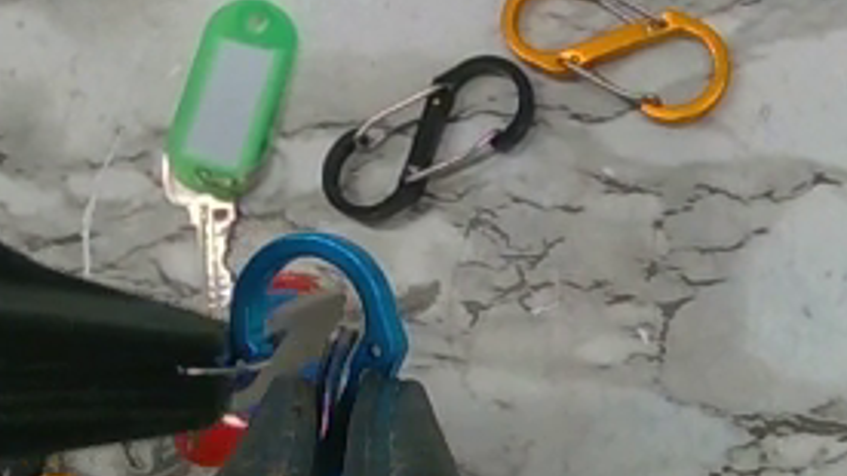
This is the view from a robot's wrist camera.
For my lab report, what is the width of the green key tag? 0.022 metres
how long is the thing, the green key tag 0.048 metres
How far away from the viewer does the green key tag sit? 0.282 metres
